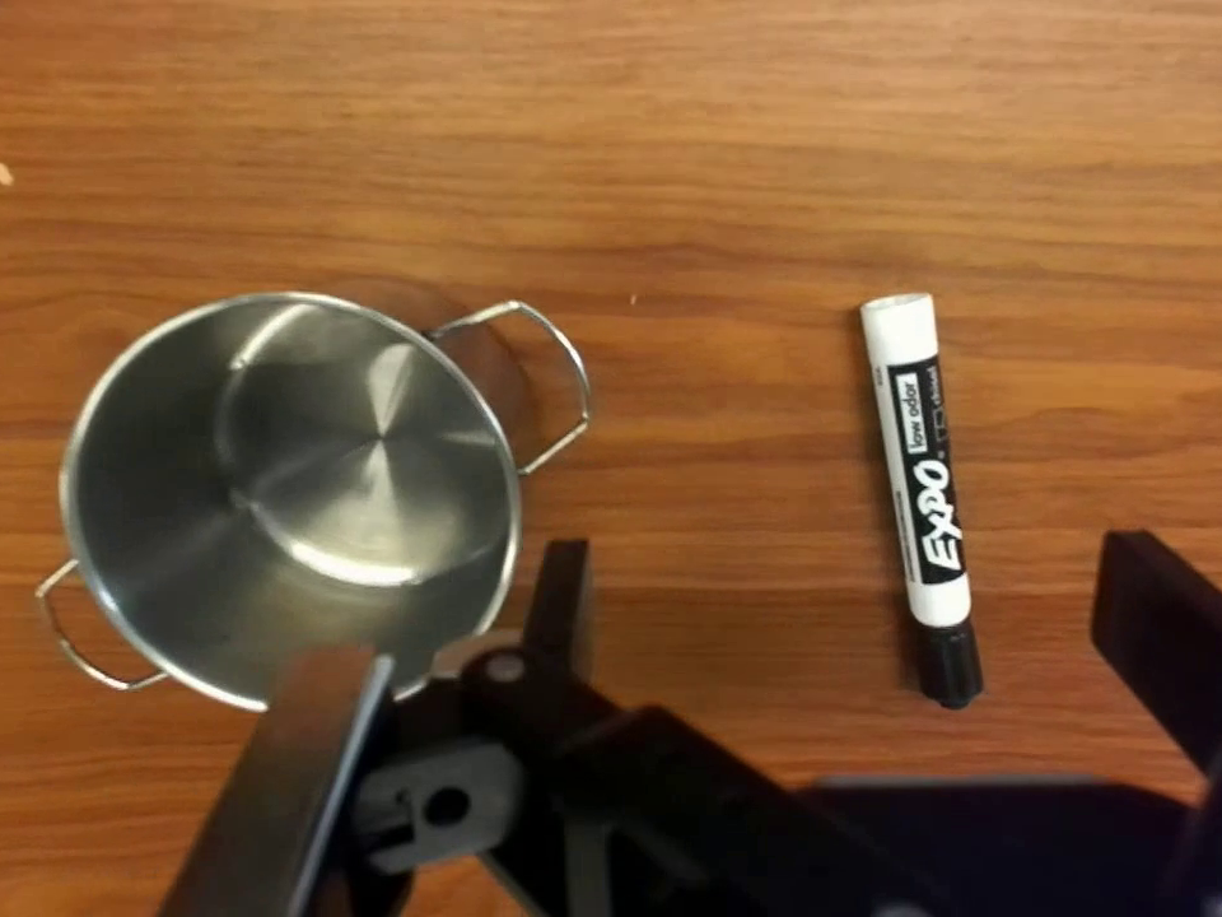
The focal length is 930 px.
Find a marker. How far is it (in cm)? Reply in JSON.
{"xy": [923, 497], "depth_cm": 26.3}
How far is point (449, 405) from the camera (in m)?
0.268
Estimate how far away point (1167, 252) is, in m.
0.262
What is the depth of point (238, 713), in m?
0.292
